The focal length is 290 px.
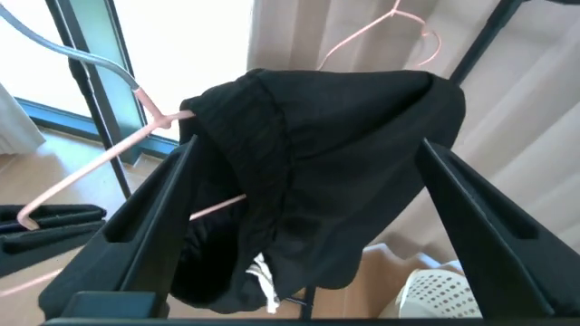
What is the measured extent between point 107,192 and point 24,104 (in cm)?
68.1

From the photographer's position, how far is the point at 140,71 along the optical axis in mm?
1181

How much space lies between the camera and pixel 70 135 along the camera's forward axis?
1473mm

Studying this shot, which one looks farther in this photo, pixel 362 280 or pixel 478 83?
pixel 362 280

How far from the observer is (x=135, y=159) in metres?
1.424

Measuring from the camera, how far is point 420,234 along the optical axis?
1153 millimetres

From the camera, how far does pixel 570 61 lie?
0.580 m

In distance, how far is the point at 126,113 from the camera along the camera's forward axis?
1.259 metres

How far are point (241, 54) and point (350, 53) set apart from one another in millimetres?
430

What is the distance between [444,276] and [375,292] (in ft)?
1.059

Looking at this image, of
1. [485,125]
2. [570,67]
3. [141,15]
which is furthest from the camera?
[141,15]

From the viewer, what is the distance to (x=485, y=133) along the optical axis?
74.9cm

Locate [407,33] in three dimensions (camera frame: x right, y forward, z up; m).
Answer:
(0.262, 0.635, 0.283)

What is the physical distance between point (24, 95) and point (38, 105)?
78 mm

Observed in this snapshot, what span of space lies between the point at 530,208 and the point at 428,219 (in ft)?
1.023

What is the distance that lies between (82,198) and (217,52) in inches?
35.16

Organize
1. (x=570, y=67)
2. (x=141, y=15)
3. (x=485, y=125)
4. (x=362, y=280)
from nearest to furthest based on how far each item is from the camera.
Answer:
(x=570, y=67) → (x=485, y=125) → (x=141, y=15) → (x=362, y=280)

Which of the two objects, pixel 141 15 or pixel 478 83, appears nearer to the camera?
pixel 478 83

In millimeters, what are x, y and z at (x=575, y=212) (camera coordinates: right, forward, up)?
(917, 916, -162)

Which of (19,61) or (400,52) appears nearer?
(400,52)

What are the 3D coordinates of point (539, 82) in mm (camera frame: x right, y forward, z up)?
(548, 625, 172)

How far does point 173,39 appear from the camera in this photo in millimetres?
1023

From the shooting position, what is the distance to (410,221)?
1.131m
